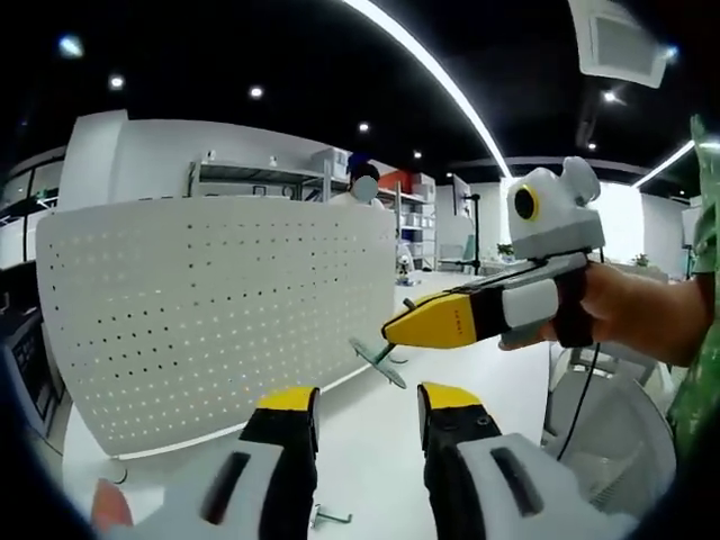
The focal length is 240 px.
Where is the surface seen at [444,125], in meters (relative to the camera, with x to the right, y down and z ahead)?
(1.308, -2.478, 3.203)

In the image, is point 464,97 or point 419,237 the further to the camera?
point 419,237

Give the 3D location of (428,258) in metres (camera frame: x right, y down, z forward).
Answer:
(1.290, -0.362, 4.801)

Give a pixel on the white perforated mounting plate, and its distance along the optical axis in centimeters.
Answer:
(213,304), 27.8 centimeters

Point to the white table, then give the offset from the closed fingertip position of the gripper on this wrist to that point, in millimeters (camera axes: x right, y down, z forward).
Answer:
(371, 450), offset (12, 215, 166)

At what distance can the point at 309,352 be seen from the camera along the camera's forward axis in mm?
415

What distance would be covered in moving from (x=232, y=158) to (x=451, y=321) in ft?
9.99

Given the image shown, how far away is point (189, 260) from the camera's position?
24.8 cm

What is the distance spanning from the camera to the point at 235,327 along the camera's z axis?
0.31m

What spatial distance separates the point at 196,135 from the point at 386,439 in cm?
310.7

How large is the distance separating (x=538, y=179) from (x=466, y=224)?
5.34 metres

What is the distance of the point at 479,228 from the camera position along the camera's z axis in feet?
16.85

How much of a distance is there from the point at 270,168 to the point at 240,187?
0.56m

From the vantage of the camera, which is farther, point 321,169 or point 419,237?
point 419,237

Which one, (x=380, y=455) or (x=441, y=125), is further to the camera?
(x=441, y=125)

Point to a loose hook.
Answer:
(330, 519)

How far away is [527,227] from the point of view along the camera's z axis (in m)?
0.15

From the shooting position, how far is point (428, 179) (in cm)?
478.6

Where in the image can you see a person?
(363, 180)

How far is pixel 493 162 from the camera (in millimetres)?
4143

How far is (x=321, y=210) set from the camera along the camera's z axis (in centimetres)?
40.2
